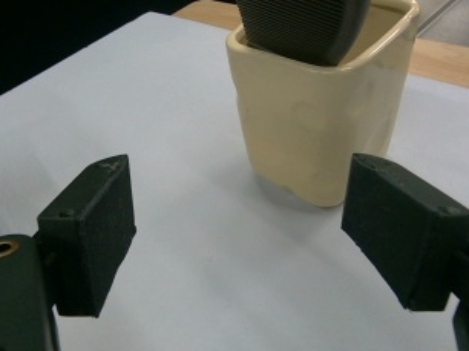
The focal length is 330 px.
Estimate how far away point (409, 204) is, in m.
0.08
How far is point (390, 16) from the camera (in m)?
0.18
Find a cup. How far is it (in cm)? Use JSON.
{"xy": [318, 111], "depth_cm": 16.5}
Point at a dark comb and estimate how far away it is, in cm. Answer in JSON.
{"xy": [305, 29], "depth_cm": 14.1}
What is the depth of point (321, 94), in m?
0.16
